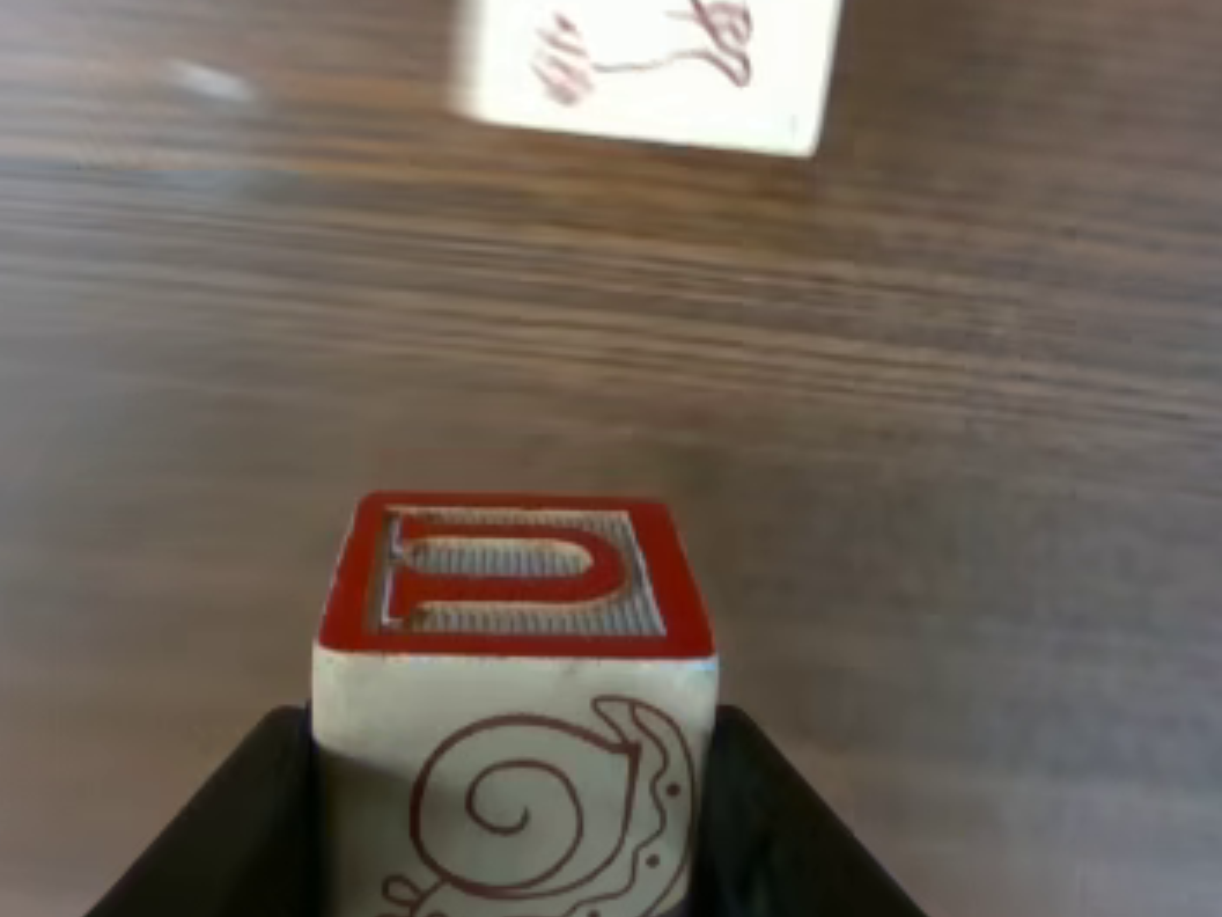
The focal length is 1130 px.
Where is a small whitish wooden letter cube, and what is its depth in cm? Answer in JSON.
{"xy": [515, 675], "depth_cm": 8.1}
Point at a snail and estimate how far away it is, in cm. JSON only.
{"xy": [557, 870], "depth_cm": 8.6}
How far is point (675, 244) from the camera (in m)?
0.165
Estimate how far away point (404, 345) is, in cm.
17.1
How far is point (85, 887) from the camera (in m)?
0.198
